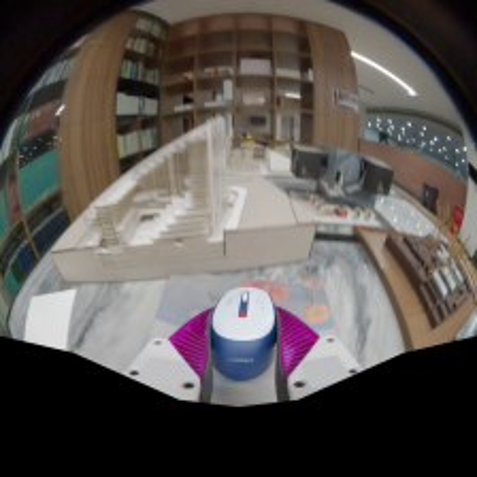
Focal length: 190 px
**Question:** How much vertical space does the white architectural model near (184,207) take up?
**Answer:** Around 226mm

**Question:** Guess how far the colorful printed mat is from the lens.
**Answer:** Around 275mm

